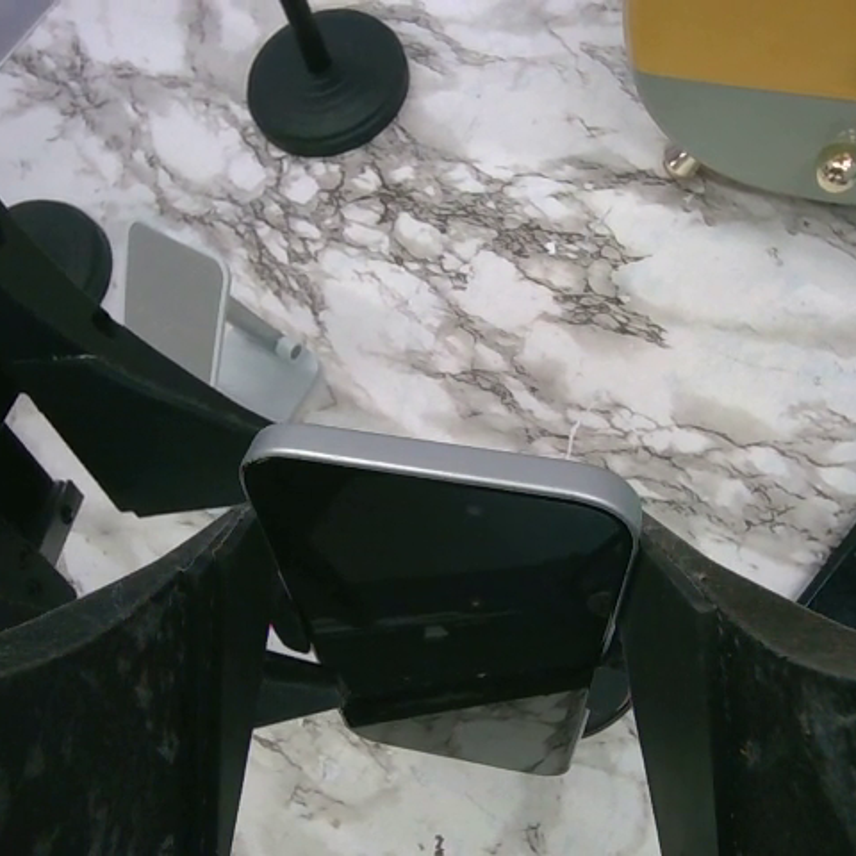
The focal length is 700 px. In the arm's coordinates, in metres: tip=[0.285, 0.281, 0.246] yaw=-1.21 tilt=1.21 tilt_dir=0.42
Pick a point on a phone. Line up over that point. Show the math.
Phone: at (455, 575)
Going straight down, the gripper lands at: (443, 524)
Offset right in the picture ≈ 0.006 m
Offset up in the picture ≈ -0.013 m
Picture right, in the arm's axes = (cos(yaw), sin(yaw)) = (cos(-1.21), sin(-1.21)) = (0.353, -0.936)
Picture up, in the arm's axes = (-sin(yaw), cos(yaw)) = (0.936, 0.353)
Move = offset right × picture right + offset up × picture up = 0.006 × (0.353, -0.936) + (-0.013) × (0.936, 0.353) = (-0.010, -0.010) m
Target = tip + move = (0.285, 0.281) + (-0.010, -0.010) = (0.275, 0.271) m
Distance to move = √((-0.010)² + (-0.010)²) = 0.014 m
Lined up already (within 0.02 m)? 0.014 < 0.02, so yes
